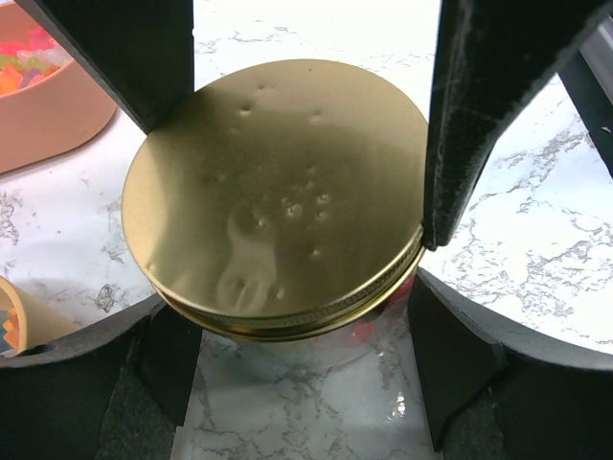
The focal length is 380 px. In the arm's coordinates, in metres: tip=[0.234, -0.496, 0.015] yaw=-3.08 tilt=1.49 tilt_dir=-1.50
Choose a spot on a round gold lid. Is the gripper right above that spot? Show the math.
Round gold lid: pixel (273, 194)
Spot straight below the gripper: (307, 278)
Error right in the picture: about -0.001 m
Error up in the picture: about -0.011 m (measured parallel to the ground, though from here the point appears above the landing spot)
Picture right, in the arm's axes = (cos(yaw), sin(yaw)) = (cos(-3.08), sin(-3.08)) = (-0.998, -0.062)
Picture up, in the arm's axes = (-sin(yaw), cos(yaw)) = (0.062, -0.998)
Move = error right * picture right + error up * picture up = -0.001 * (-0.998, -0.062) + (-0.011) * (0.062, -0.998) = (0.000, 0.011) m
Target = tip + move = (0.234, -0.496) + (0.000, 0.011) = (0.234, -0.485) m
Length of the move = sqrt(0.000^2 + 0.011^2) = 0.011 m
Lined up (within 0.02 m)? 0.011 < 0.02, so yes
